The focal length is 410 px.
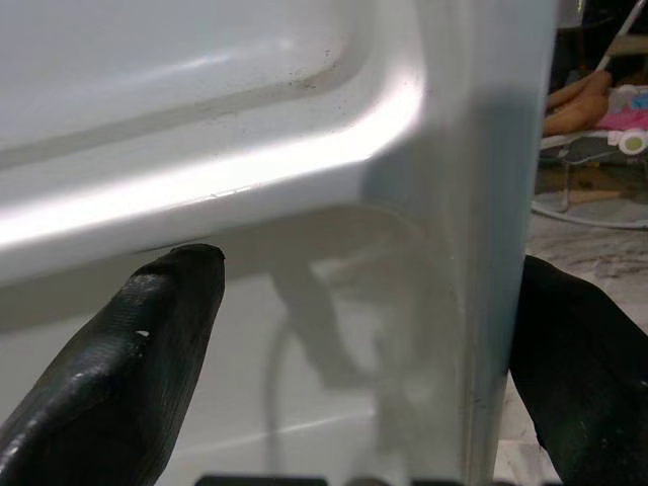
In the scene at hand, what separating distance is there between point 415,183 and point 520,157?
0.061 feet

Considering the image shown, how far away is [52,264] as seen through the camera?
3.40 inches

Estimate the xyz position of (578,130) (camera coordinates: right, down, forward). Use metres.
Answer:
(0.622, -0.284, 1.011)

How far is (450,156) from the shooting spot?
2.92 inches

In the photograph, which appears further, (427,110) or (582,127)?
(582,127)

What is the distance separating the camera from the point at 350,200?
0.079 m

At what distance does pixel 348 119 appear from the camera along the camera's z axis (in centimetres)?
7.7

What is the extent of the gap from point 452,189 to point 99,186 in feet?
0.237

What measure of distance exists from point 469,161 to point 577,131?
1146 mm

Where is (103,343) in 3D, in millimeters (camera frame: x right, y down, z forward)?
(-37, 17, 67)

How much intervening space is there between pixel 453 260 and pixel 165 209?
56 mm

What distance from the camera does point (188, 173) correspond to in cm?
8.0

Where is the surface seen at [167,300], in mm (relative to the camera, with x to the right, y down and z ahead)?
(-32, 11, 80)

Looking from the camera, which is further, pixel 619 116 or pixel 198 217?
pixel 619 116

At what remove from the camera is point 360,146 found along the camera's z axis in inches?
2.92

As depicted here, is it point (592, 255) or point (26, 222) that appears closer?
point (26, 222)

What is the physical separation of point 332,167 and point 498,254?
3.5 centimetres

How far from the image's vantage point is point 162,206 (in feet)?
0.252

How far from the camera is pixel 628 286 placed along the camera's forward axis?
942mm

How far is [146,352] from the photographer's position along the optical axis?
67 mm

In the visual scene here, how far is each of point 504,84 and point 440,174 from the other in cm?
1.8
